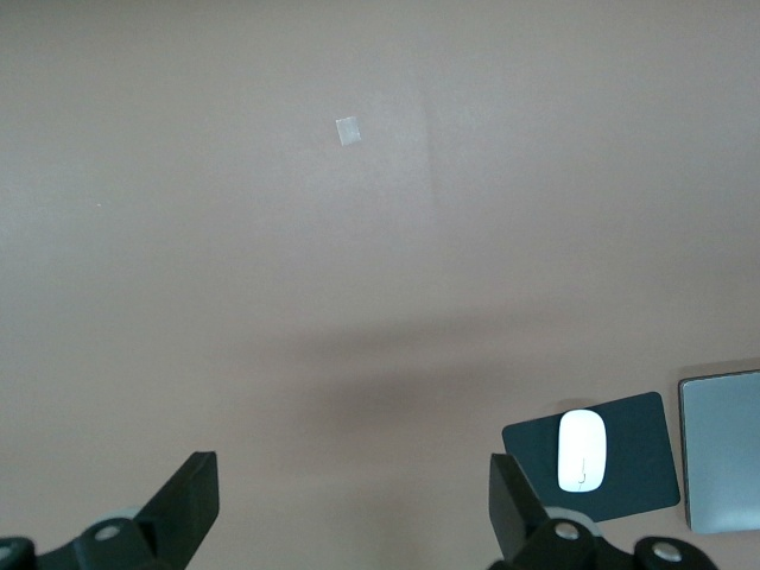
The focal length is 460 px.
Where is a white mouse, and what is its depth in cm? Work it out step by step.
Position in the image: (582, 460)
Endpoints: (582, 410), (582, 492)
Size in the image = 492 − 410 = 82 px
True size ≈ 10.8 cm
Depth = focal length × true size ÷ size in the image = 460 × 10.8 ÷ 82 = 60.6 cm
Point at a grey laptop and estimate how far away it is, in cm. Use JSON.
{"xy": [719, 404], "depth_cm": 57.2}
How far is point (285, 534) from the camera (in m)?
0.634
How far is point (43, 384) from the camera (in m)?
0.617
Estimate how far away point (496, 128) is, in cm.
54.2
